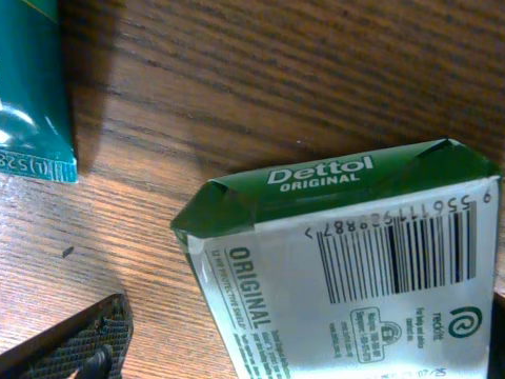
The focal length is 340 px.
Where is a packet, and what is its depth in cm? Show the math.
Position in the image: (340, 245)
Edge pixels: (189, 259), (494, 258)
Span in pixels = sqrt((494 - 189)**2 + (259 - 258)**2) = 305 px
Real span ~ 5.2 cm
Distance = focal length * real span / span in pixels = 340 * 5.2 / 305 = 5.8 cm
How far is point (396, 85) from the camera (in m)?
0.071
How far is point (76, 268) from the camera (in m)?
0.093
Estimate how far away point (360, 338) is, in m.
0.064
